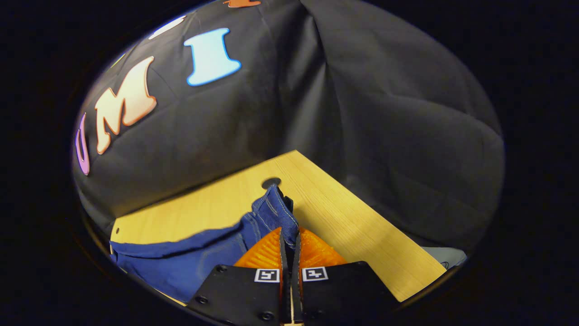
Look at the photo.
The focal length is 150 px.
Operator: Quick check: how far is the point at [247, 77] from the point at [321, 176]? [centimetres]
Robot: ~40.1 centimetres
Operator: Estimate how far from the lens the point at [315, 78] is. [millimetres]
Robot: 478 millimetres or so.
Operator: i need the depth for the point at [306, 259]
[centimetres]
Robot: I'd estimate 7.9 centimetres.
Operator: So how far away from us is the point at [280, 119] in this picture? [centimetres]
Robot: 48.5 centimetres or so.
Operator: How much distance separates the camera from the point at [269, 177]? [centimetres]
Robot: I'd say 42.2 centimetres.
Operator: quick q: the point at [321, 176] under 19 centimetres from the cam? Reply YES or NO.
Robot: NO
